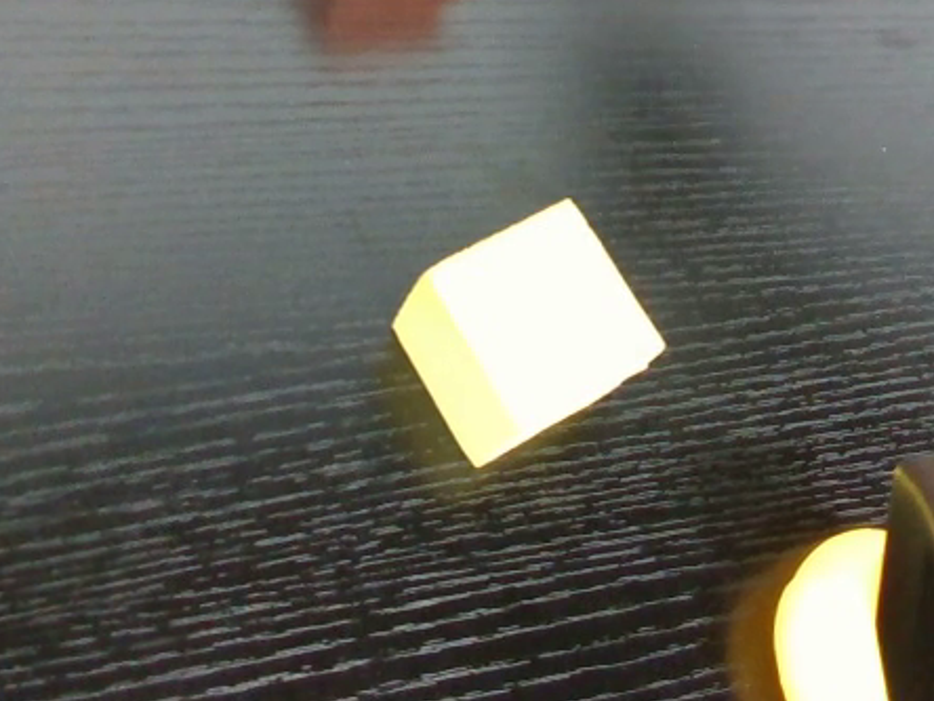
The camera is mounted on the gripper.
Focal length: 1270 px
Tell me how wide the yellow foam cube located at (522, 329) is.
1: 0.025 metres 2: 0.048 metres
2
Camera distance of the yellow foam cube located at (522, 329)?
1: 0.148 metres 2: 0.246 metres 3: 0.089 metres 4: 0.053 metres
2
